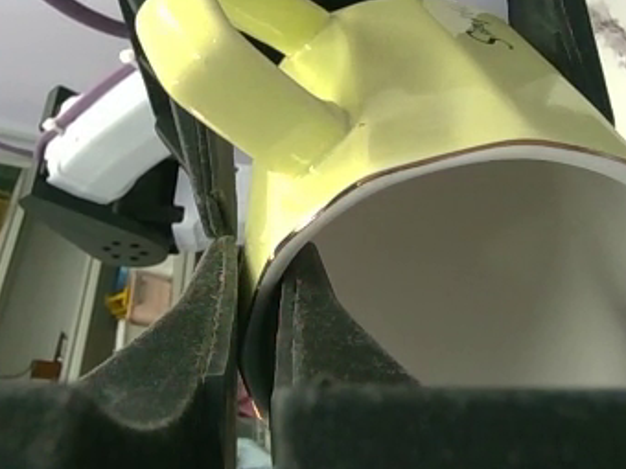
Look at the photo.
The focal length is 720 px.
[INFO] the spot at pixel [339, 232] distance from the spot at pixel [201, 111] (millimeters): 54
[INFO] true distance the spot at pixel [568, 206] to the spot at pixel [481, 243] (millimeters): 22
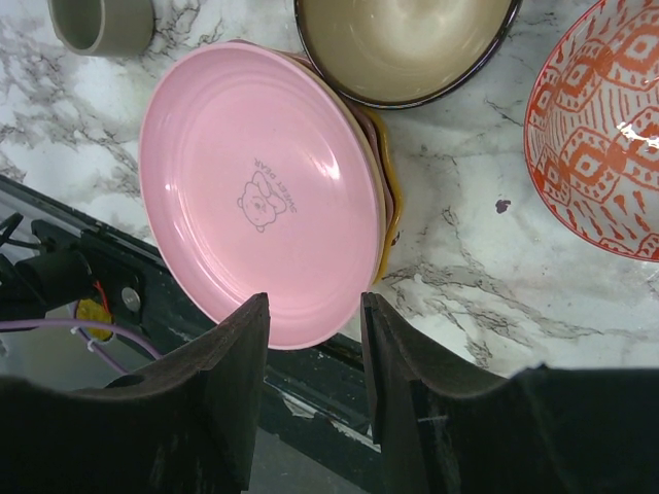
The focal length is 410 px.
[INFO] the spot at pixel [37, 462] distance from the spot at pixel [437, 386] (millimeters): 54
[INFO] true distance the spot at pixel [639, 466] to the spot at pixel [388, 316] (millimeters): 89
